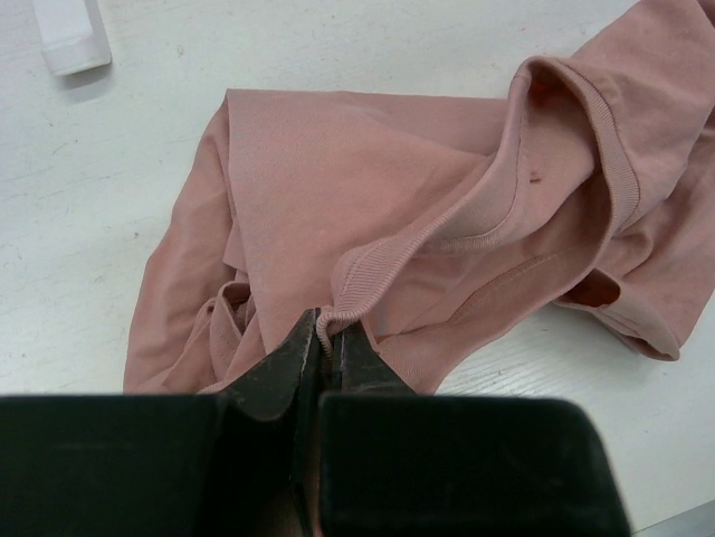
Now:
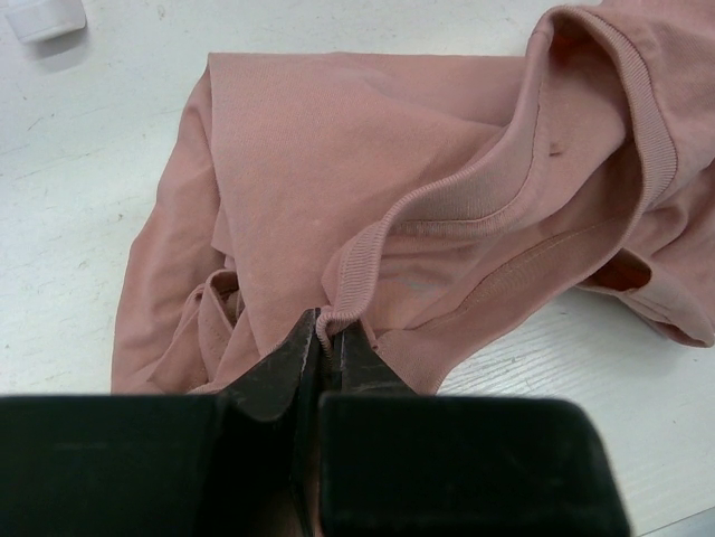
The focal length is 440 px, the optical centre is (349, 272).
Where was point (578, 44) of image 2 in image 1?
[552, 88]
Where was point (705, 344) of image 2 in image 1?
[671, 357]
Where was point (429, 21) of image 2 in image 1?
[422, 65]
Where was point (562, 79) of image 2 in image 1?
[539, 118]
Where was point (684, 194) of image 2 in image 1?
[649, 222]
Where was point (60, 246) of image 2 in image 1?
[78, 261]
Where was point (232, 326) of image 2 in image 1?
[242, 333]
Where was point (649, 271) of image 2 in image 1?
[618, 288]
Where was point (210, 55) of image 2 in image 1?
[228, 91]
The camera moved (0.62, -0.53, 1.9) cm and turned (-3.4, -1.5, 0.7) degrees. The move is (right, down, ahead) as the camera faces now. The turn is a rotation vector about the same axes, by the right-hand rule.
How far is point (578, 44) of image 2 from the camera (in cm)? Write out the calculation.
In image 1: (552, 88)
Lens distortion: small
With the camera's turn undone = (552, 88) rotated by (3.4, 1.5, -0.7) degrees = (569, 51)
Shift in x = 569 - 578 = -9 px, too small to triangulate
Estimated depth ≈ 16.8 cm
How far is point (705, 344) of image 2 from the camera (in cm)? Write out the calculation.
In image 1: (671, 357)
Lens distortion: small
With the camera's turn undone = (671, 357) rotated by (3.4, 1.5, -0.7) degrees = (687, 328)
Shift in x = 687 - 705 = -18 px
Pixels from centre = 687 - 349 = 338 px
Depth = (focal length × move right - pixels from centre × move ahead) / shift = (440 × 0.62 - 338 × 1.9) / (-18) = (272.8 - 642.2) / (-18) = -369.4 / (-18) = 20.5 cm
